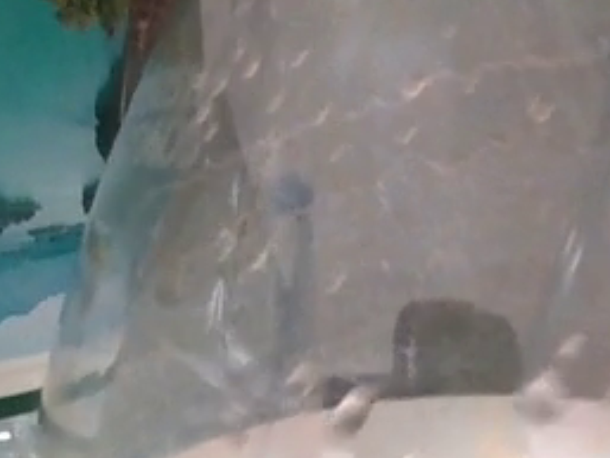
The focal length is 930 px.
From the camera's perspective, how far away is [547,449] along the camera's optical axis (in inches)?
2.59

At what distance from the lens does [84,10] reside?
9.3cm

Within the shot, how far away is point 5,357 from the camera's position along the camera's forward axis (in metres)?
0.091

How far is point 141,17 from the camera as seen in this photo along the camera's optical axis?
12.6 centimetres

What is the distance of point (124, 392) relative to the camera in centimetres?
7.8

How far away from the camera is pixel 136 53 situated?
4.95 inches

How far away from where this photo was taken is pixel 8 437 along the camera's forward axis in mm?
140

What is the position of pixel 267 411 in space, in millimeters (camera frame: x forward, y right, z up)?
(70, -3, -14)

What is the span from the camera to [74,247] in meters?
0.095

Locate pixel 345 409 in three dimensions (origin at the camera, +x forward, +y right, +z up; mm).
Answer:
(68, 3, -13)

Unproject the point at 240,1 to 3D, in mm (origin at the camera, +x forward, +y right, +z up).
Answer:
(115, -7, 27)

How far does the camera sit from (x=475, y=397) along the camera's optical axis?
69mm
